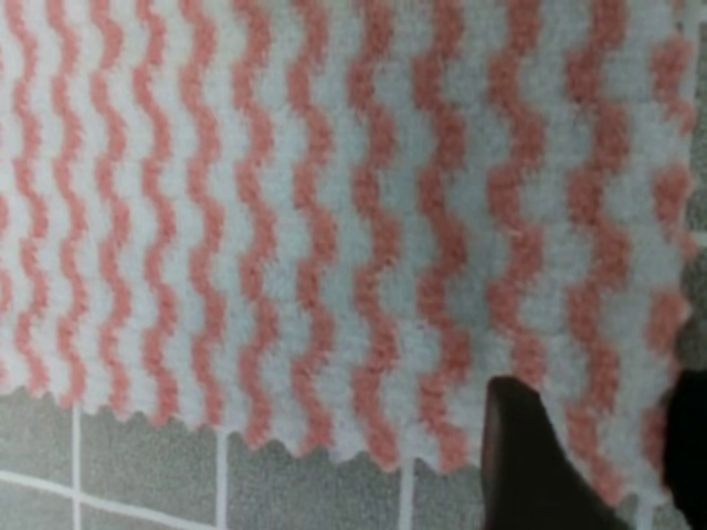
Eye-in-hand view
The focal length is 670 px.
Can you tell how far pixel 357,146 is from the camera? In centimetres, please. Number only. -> 14.8
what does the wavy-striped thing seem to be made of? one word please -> fabric
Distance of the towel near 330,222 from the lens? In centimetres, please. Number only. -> 15.1
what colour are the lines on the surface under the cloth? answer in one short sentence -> the lines are white.
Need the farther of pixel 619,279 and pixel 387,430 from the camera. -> pixel 387,430
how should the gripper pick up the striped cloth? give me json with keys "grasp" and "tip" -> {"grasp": "pinch an edge or a fold between the fingers", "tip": "lift slowly, since it's soft and will droop"}
